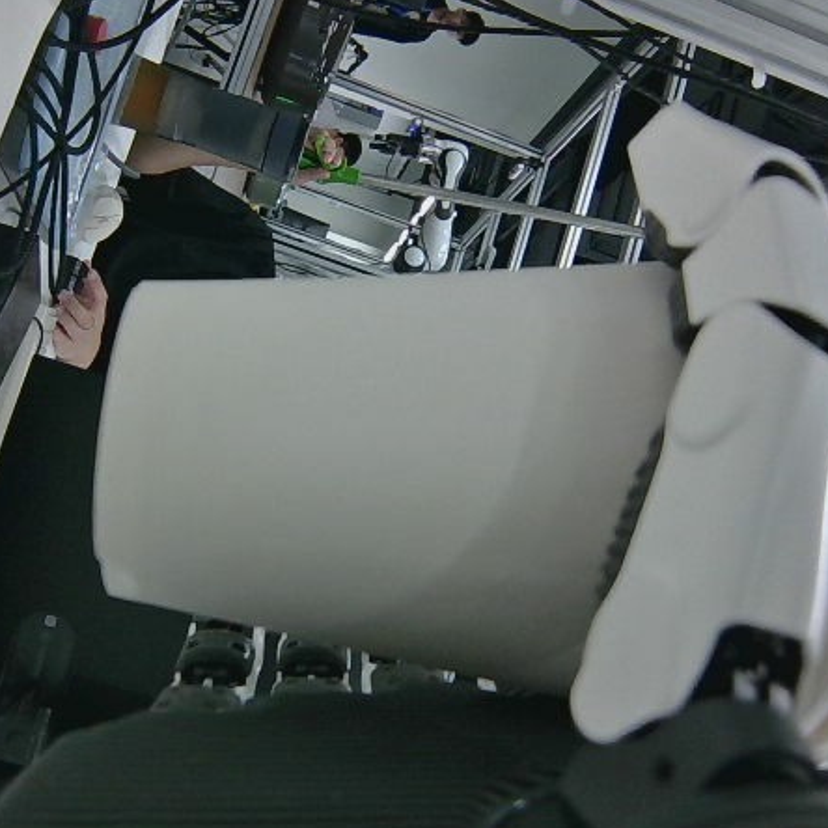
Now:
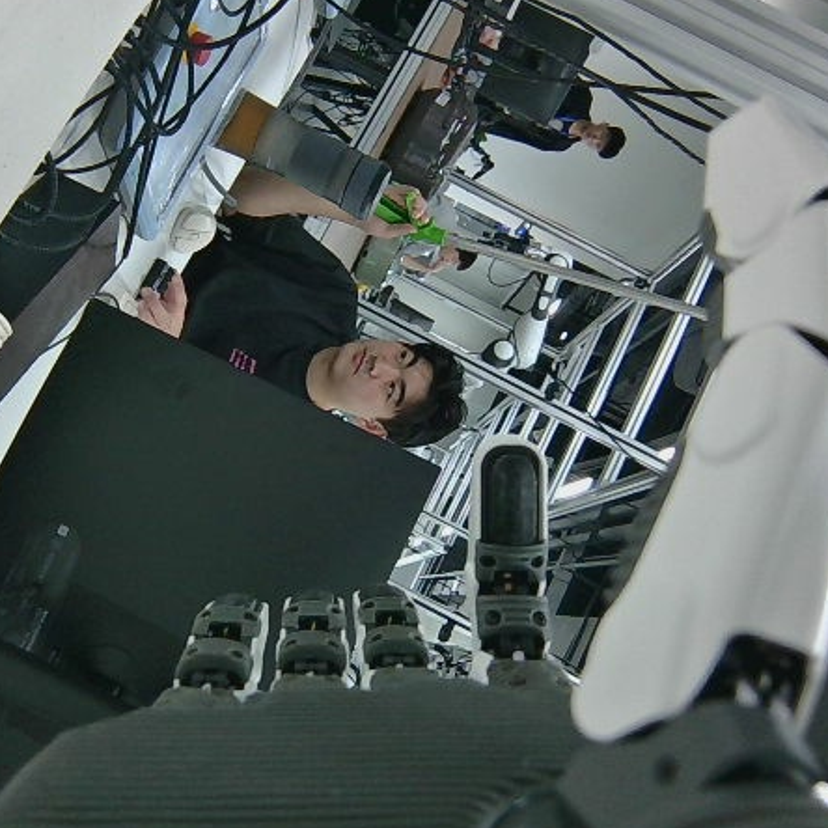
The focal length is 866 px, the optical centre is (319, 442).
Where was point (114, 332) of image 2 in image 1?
[57, 395]
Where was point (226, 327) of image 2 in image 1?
hidden
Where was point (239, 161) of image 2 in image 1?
[134, 130]
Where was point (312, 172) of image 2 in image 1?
[226, 140]
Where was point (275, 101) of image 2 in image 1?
[161, 54]
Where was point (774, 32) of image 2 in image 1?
out of view
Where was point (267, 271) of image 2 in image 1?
[176, 231]
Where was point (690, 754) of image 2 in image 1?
on the gripper
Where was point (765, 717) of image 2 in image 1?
on the gripper
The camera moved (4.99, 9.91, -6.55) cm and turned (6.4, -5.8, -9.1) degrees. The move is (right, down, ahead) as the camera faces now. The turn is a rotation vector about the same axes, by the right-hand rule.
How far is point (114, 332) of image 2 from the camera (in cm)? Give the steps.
Match in image 1: (57, 395)
Lens distortion: small
Corrected for the turn = (57, 395) rotated by (-6.4, 5.8, 9.1) degrees = (153, 459)
Shift in y = 459 − 332 = 127 px
Pixels from centre = 459 − 442 = 17 px
Depth = (focal length × move down − pixels from centre × move ahead) ÷ shift = (866 × 9.91 − 17 × (-6.55)) ÷ 127 = (8582.06 − (-111.35)) ÷ 127 = 8693.41 ÷ 127 = 68.5 cm
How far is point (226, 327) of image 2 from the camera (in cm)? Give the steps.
Match in image 1: hidden, so can't triangulate
Depth ≈ 156.4 cm
